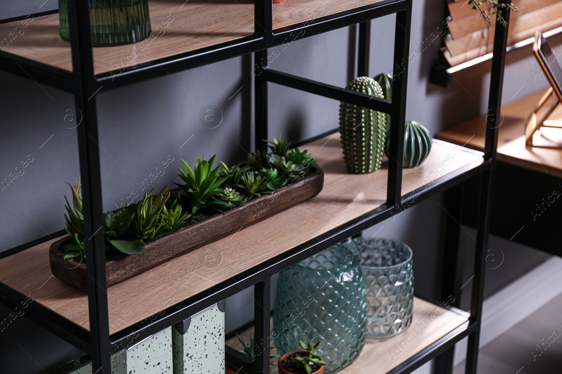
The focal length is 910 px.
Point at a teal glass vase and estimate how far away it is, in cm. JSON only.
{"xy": [386, 285], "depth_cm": 164.4}
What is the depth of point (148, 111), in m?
1.411
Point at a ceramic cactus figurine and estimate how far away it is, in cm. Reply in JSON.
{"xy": [363, 129], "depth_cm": 152.6}
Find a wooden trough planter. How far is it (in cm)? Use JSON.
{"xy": [186, 234], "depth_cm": 126.6}
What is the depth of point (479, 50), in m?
2.003
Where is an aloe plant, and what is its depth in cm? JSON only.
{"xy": [74, 224], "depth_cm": 119.0}
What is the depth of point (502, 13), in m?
1.538
